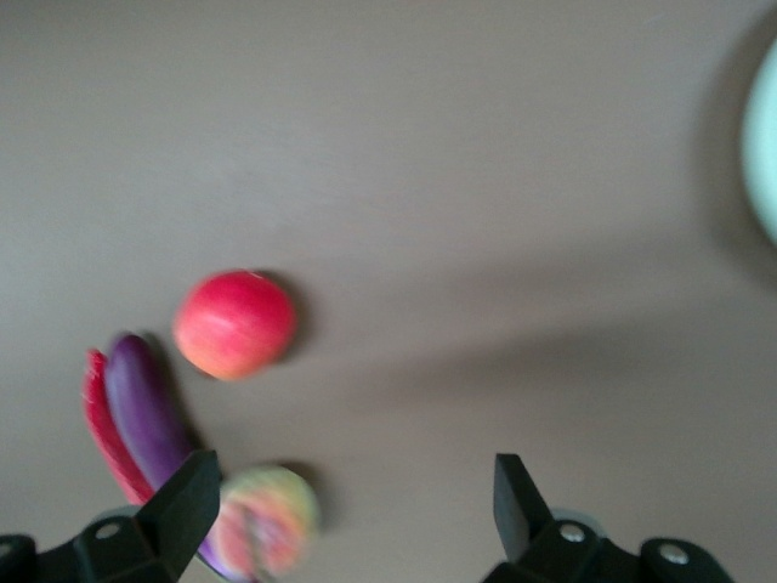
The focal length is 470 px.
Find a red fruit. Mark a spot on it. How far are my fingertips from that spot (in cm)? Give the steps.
Where the fingertips would meet: pixel (360, 464), depth ≈ 16.4 cm
Red fruit: pixel (236, 321), depth ≈ 32.2 cm
Ahead = object depth - fingertip depth = 32.2 - 16.4 = 15.8 cm
Right of the fingertips ≈ -9.6 cm
Down from the fingertips ≈ -4.1 cm
Distance = √(ahead² + right² + down²) = √(15.8² + (-9.6)² + (-4.1)²) = 18.9 cm
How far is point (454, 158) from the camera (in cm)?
33.9
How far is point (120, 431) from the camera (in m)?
0.363
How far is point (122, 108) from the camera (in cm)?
36.0
